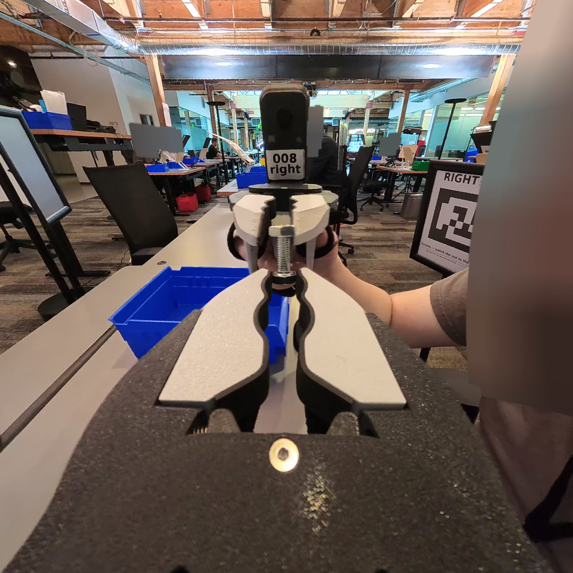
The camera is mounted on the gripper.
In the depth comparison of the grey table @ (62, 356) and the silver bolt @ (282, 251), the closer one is the silver bolt.
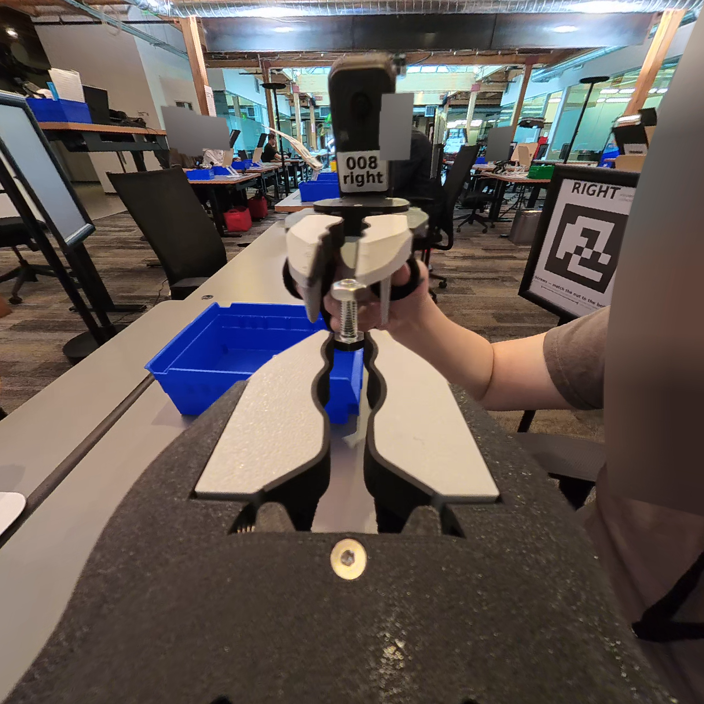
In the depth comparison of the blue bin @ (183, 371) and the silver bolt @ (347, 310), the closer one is the silver bolt.
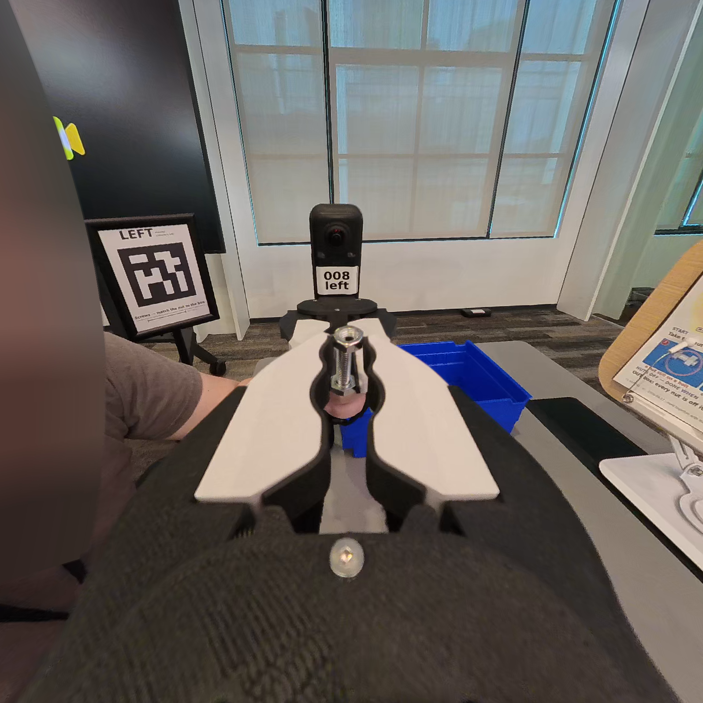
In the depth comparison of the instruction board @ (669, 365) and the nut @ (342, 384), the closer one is the nut.
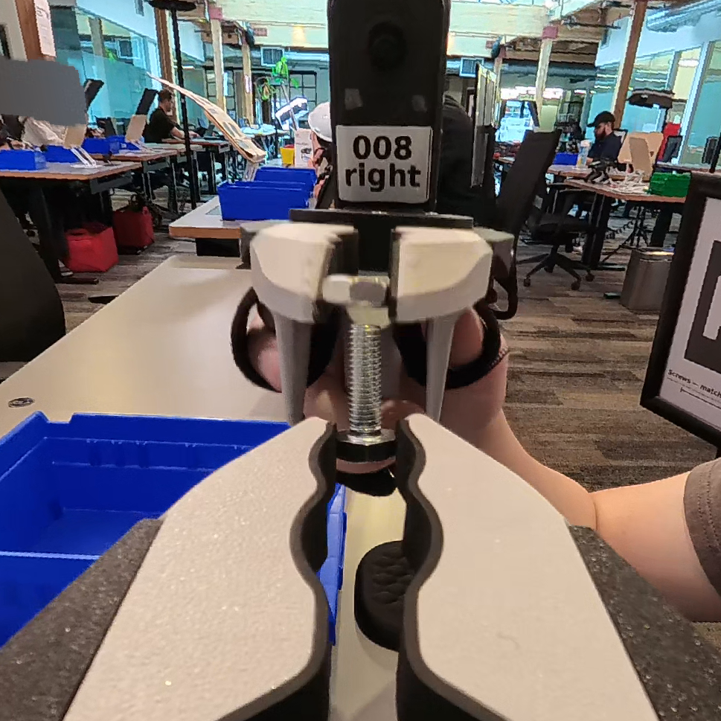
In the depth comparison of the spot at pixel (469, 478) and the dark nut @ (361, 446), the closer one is the spot at pixel (469, 478).
